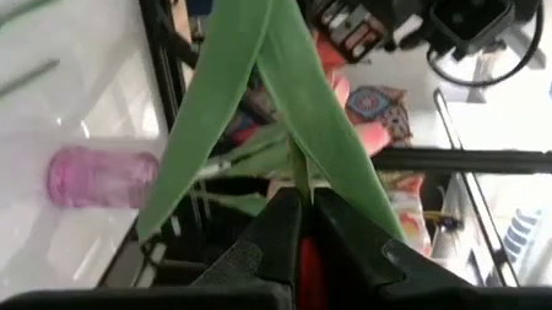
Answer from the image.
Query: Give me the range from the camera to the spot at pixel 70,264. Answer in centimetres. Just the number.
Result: 44
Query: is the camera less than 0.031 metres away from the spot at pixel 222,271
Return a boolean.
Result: False
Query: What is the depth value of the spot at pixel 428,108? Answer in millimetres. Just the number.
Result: 3792
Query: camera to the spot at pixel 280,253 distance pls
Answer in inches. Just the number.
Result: 3
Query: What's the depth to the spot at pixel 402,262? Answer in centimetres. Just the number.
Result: 7
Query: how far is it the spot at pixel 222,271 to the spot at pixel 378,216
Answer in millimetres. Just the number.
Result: 60
